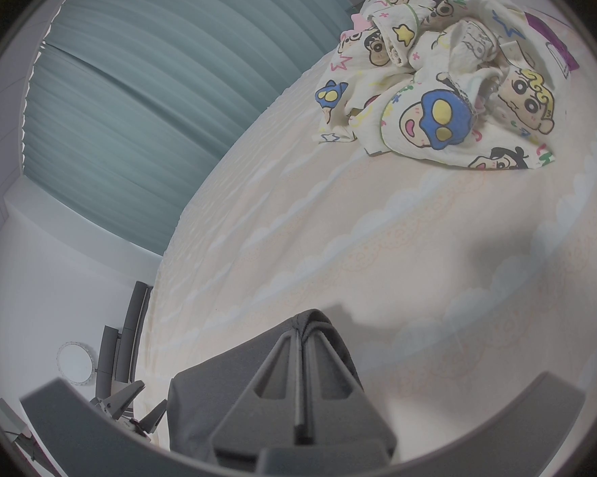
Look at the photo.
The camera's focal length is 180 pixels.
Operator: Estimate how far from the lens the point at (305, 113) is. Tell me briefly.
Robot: From the lens, the point at (305, 113) is about 32.2 centimeters away.
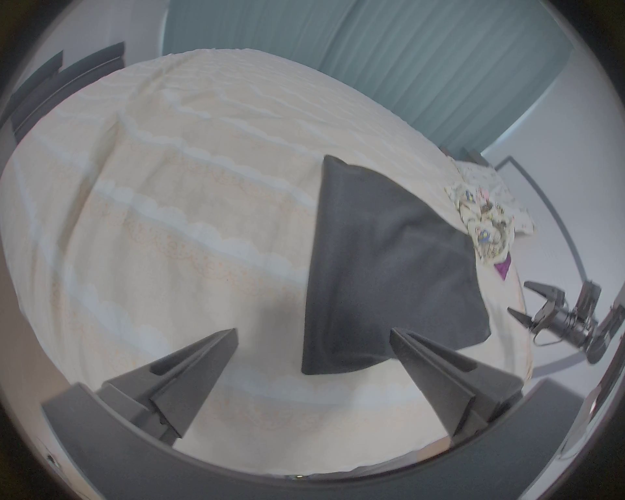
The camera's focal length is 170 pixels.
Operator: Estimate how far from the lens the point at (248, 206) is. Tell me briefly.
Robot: From the lens, the point at (248, 206) is about 12.9 centimeters away.
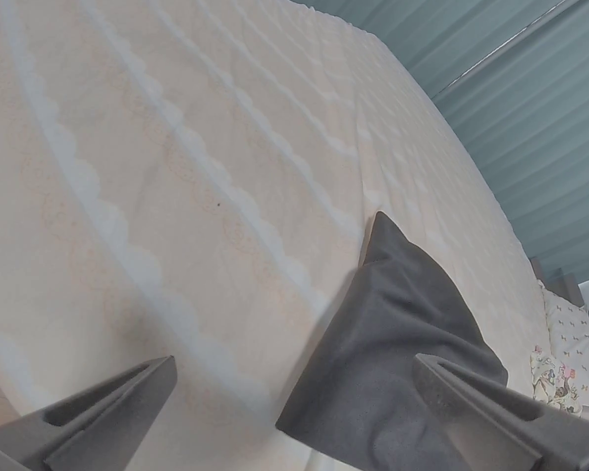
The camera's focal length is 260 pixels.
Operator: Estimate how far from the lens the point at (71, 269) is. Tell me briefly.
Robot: From the lens, the point at (71, 269) is about 9.3 centimeters away.
